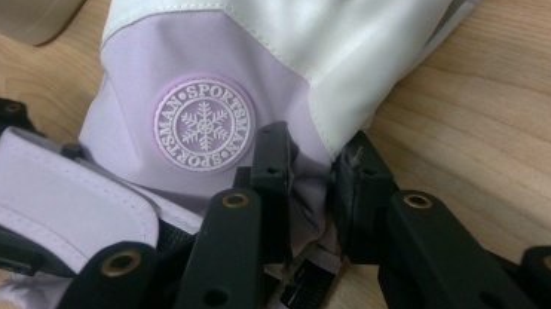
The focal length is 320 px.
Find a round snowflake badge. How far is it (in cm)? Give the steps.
Position in the image: (204, 127)
Edge pixels: (155, 124), (251, 124)
Apparent size = 251 - 155 = 96 px
Real size ≈ 2.6 cm
Depth = focal length × real size / apparent size = 320 × 2.6 / 96 = 8.7 cm
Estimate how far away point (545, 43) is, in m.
0.113
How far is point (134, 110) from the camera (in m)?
0.088
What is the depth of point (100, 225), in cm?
10.4
